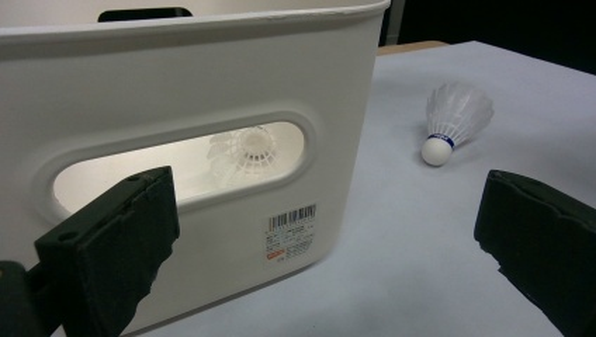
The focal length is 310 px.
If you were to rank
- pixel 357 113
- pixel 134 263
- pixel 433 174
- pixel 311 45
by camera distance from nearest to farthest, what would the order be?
pixel 134 263
pixel 311 45
pixel 357 113
pixel 433 174

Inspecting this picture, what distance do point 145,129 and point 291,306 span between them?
0.13m

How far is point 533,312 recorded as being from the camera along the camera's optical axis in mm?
176

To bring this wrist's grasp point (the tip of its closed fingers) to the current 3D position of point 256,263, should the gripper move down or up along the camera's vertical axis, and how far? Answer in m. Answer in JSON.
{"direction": "down", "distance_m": 0.044}

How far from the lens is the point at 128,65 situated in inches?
3.40

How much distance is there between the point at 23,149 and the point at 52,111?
0.01 meters

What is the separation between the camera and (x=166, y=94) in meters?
0.10

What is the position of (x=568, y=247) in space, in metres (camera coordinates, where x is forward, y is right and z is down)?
(0.063, 0.057, 0.017)

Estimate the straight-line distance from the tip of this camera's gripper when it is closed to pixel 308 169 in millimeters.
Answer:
30

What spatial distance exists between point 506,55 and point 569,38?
1.832ft

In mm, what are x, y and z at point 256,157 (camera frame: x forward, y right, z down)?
(278, -38, -10)

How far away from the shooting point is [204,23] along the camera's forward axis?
88 millimetres

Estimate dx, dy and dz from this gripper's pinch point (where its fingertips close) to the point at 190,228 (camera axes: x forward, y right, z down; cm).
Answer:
(1.8, -5.6, 1.8)

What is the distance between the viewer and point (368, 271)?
0.645 feet

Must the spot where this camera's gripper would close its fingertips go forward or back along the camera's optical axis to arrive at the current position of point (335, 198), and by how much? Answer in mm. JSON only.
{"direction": "forward", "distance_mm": 52}

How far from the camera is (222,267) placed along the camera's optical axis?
0.509ft

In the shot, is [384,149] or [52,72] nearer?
[52,72]

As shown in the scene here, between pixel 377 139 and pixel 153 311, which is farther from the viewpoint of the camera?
pixel 377 139

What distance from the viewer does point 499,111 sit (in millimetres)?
380

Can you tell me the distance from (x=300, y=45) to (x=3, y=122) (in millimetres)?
89

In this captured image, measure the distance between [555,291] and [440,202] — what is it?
0.19 m

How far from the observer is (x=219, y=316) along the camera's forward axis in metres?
0.17

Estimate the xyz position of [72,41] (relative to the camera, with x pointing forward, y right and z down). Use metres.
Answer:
(0.078, -0.058, -0.033)

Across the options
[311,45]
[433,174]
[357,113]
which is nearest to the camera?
[311,45]

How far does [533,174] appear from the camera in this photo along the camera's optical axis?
0.920ft

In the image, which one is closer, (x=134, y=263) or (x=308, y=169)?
(x=134, y=263)
